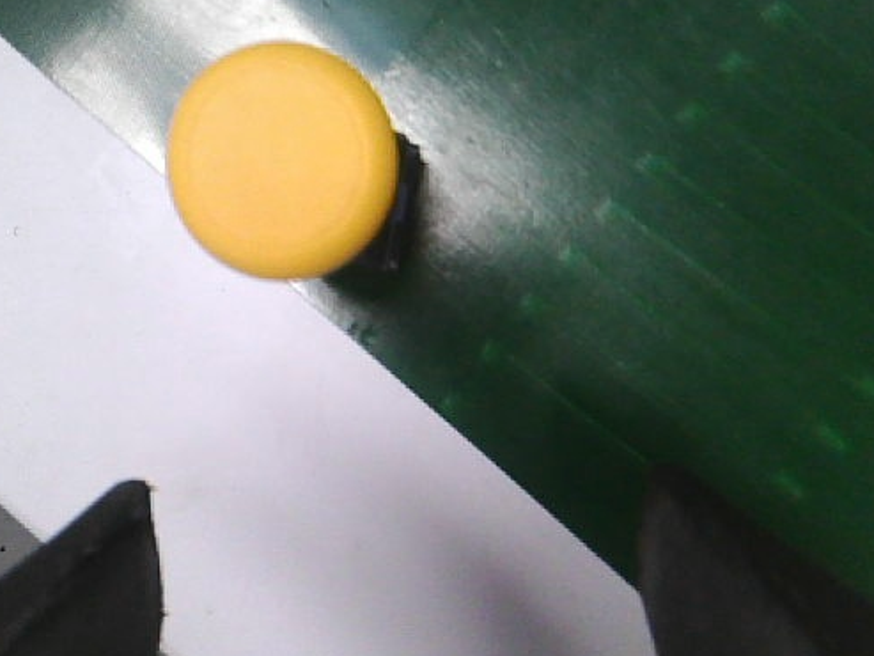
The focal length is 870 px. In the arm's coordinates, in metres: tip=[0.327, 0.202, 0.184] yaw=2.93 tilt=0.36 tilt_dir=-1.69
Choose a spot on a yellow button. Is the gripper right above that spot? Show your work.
Yellow button: at (284, 156)
Going straight down, the gripper lands at: (429, 403)
Error right in the picture ~ -0.016 m
Error up in the picture ~ 0.053 m
Picture right, in the arm's axes = (cos(yaw), sin(yaw)) = (cos(2.93), sin(2.93)) = (-0.978, 0.210)
Picture up, in the arm's axes = (-sin(yaw), cos(yaw)) = (-0.210, -0.978)
Move = error right * picture right + error up * picture up = -0.016 * (-0.978, 0.210) + 0.053 * (-0.210, -0.978) = (0.005, -0.055) m
New position = tip + move = (0.327, 0.202) + (0.005, -0.055) = (0.332, 0.147) m
Length of the move = sqrt(0.005**2 + (-0.055)**2) = 0.055 m
Lined up (within 0.02 m)? 0.055 >= 0.02, so no
